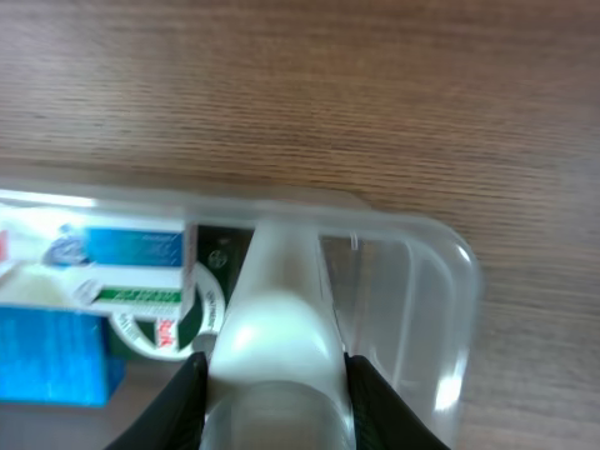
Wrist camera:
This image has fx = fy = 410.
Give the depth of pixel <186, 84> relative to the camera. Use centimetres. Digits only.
19.4
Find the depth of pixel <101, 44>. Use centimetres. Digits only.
19.0
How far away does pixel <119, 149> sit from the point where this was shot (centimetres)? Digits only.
20.1
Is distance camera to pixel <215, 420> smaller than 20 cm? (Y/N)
Y
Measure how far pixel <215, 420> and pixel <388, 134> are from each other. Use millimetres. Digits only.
158
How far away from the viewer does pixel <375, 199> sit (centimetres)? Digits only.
20.8
